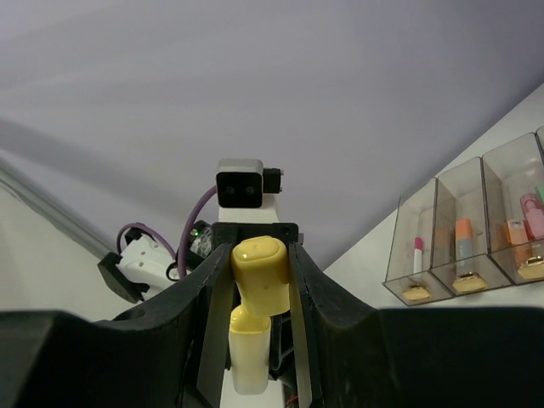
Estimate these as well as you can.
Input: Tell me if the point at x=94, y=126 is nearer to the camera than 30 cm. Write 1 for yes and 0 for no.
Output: 0
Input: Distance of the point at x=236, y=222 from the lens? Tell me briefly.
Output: Looks like 29.6 cm.
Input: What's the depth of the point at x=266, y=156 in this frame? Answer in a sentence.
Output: The camera is 73.0 cm from the point at x=266, y=156.
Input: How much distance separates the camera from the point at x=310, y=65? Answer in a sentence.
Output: That's 66.1 cm.
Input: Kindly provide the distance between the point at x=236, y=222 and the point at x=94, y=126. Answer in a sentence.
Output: The distance is about 56.8 cm.
